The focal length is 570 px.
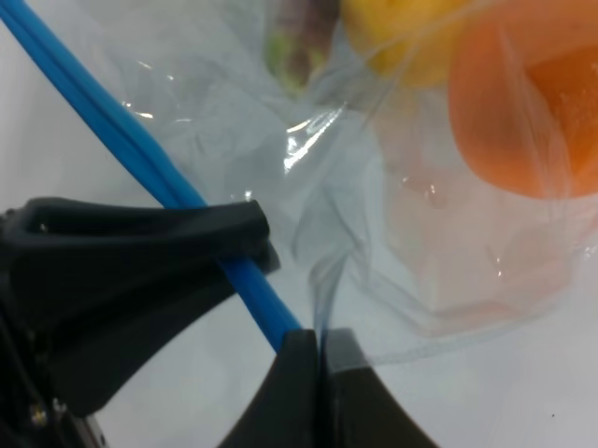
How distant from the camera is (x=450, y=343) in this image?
0.815 ft

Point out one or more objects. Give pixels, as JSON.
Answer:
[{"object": "bag", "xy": [234, 141]}]

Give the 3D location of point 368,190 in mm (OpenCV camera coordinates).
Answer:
(33, -17, 276)

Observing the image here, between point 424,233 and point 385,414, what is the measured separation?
183 millimetres

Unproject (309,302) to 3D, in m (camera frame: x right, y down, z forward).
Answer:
(0.004, 0.039, 0.288)

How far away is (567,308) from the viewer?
22.7 centimetres

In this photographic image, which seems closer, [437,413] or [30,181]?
[437,413]

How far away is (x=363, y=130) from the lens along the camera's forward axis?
27.9 cm

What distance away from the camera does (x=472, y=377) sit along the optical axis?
0.248 metres

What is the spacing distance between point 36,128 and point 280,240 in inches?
11.11

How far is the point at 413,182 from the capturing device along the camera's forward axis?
10.43 inches

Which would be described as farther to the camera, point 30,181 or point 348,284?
point 30,181

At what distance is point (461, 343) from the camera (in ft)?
0.808

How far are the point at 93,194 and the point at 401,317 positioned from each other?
0.260 meters

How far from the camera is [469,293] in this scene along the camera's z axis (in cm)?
24.4

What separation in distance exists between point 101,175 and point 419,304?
0.863 ft

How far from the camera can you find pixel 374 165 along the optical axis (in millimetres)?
276

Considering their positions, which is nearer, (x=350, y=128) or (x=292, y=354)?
(x=292, y=354)
